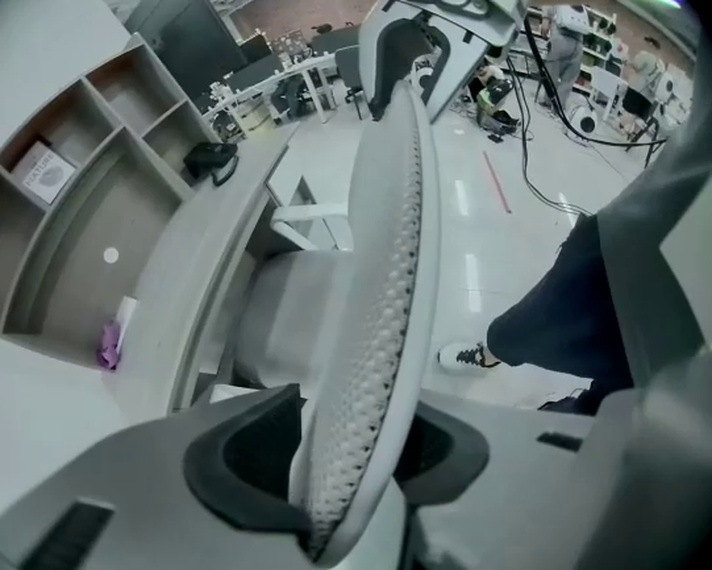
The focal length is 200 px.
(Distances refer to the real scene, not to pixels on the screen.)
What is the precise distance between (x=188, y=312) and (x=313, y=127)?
287.8cm

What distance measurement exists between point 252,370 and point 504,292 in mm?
1152

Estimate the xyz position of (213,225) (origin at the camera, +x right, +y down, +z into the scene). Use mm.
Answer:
(-351, -153, 414)

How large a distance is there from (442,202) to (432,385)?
108.2 cm

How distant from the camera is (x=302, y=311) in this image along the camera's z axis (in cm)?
58.5

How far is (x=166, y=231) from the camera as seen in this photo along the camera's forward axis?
1.631 feet

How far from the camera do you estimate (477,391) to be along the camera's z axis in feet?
2.416

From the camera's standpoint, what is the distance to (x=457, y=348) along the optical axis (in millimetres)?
792

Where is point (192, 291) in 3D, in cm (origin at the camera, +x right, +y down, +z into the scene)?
(-33.5, 1.2, 33.1)

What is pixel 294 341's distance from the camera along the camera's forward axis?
54.3cm

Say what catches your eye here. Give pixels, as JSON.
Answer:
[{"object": "backrest", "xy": [390, 221]}]

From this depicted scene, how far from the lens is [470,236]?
106.9 centimetres

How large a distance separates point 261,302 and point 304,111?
11.433 feet

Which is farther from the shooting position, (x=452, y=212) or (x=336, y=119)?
(x=336, y=119)

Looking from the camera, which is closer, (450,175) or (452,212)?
(452,212)

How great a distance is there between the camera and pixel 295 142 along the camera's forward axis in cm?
208.1

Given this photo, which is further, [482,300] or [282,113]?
[282,113]

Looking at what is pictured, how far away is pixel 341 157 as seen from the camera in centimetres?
168.7
